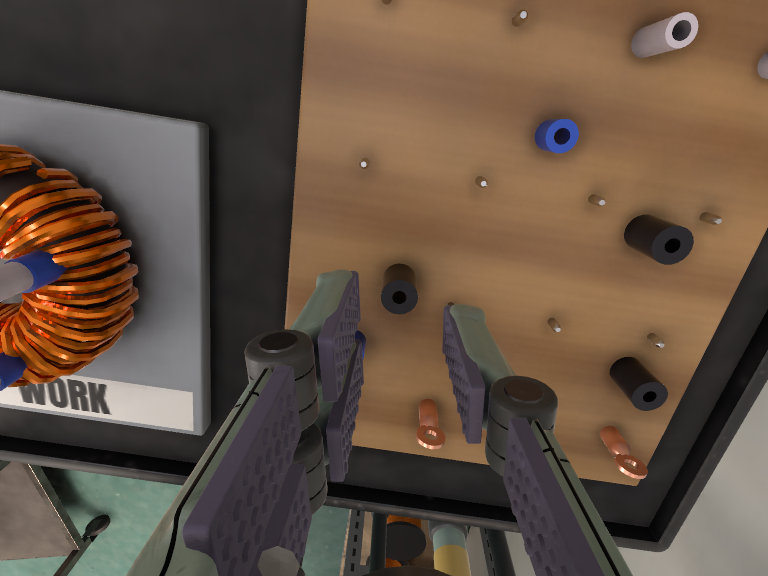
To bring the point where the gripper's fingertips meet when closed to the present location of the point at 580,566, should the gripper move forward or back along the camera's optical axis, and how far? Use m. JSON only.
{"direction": "back", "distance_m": 0.072}

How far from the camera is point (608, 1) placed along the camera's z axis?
0.155 metres

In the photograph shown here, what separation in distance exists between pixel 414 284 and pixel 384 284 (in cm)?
1.3

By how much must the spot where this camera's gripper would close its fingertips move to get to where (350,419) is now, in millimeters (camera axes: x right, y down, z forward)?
(-15, 17, -11)

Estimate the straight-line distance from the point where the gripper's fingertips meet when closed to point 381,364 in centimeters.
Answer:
8.7

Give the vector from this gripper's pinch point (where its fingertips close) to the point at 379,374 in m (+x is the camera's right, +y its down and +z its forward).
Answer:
(-0.008, 0.024, 0.087)

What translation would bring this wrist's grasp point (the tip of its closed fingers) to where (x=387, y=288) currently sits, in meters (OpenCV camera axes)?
(-0.004, -0.021, 0.046)

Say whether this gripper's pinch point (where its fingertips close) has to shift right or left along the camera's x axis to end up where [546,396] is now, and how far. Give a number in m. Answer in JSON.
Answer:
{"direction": "right", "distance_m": 0.031}

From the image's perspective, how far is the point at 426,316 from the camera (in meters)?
0.205

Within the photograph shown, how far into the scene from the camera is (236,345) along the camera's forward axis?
224 millimetres

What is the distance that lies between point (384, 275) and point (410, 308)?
2.2 centimetres

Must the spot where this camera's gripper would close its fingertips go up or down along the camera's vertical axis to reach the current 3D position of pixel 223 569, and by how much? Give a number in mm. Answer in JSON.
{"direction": "down", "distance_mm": 16}

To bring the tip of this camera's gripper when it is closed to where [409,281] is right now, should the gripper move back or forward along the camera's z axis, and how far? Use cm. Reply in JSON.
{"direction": "forward", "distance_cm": 4.6}

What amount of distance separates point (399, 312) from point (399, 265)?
0.024 meters

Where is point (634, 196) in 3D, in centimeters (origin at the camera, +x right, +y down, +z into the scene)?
(10.8, -4.0, 18.0)

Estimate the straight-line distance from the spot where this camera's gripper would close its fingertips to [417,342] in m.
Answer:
0.081

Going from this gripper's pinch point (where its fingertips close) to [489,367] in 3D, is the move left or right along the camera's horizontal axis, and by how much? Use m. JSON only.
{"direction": "right", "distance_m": 0.021}

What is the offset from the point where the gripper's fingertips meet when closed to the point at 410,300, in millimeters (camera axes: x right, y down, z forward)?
(6, -16, 47)

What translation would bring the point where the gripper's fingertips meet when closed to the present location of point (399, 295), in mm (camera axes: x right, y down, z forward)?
(1, -18, 57)

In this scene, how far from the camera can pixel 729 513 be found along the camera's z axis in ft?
1.573
